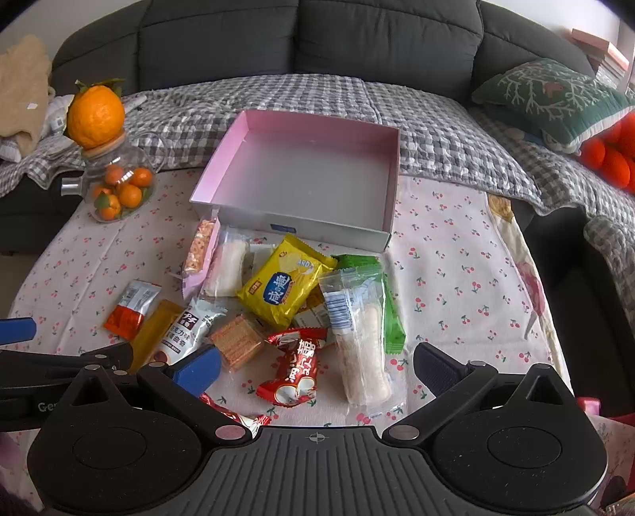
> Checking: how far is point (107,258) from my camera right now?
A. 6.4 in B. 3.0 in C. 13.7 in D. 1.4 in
C
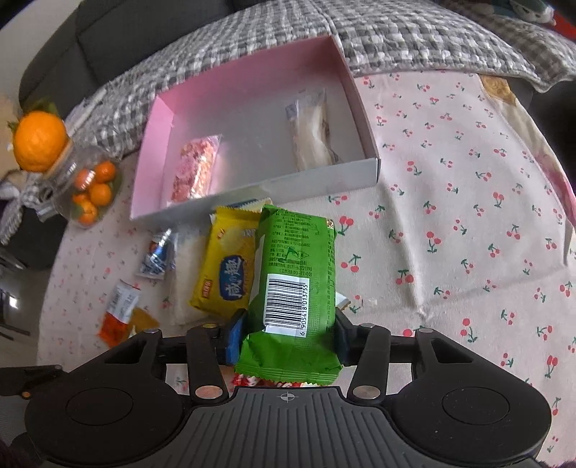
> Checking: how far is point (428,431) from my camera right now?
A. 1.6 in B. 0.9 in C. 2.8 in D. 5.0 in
A
